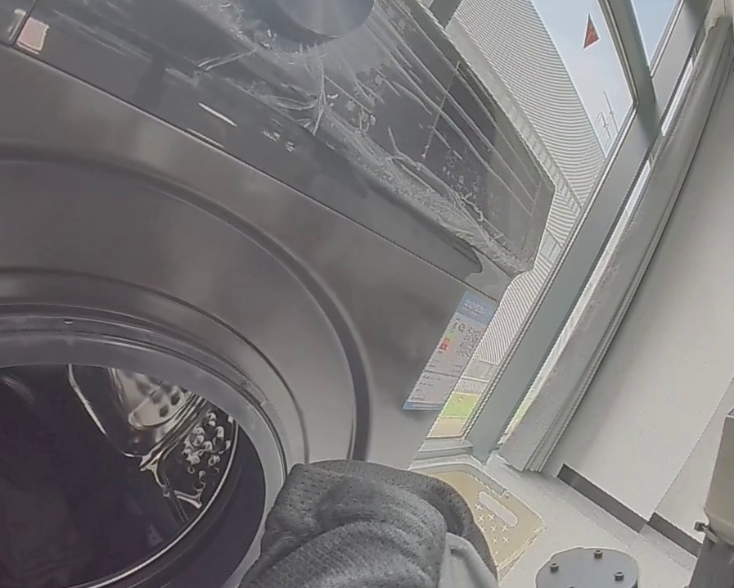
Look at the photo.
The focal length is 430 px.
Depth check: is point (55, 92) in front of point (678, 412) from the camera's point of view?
Yes

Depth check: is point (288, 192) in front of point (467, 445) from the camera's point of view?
Yes

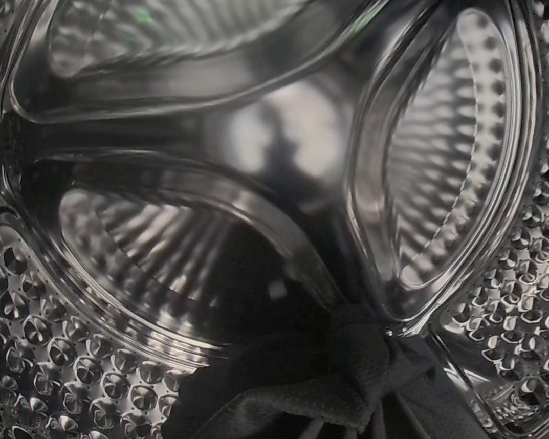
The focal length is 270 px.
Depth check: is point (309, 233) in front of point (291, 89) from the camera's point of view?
No

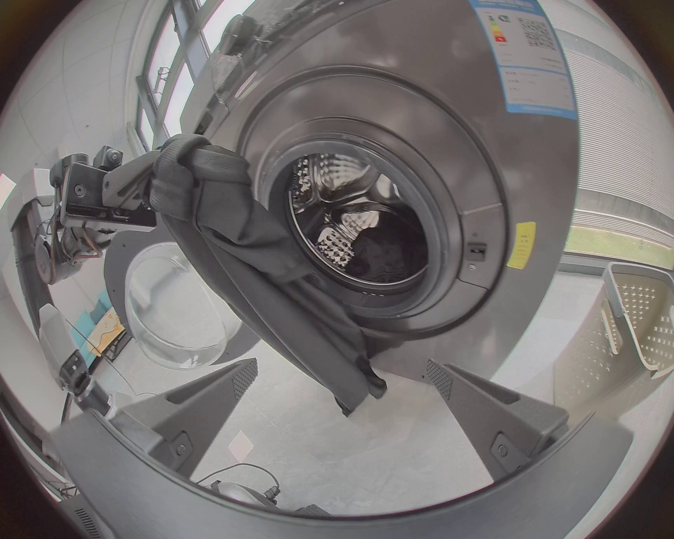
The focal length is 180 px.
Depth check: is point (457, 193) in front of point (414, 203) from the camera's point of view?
Yes

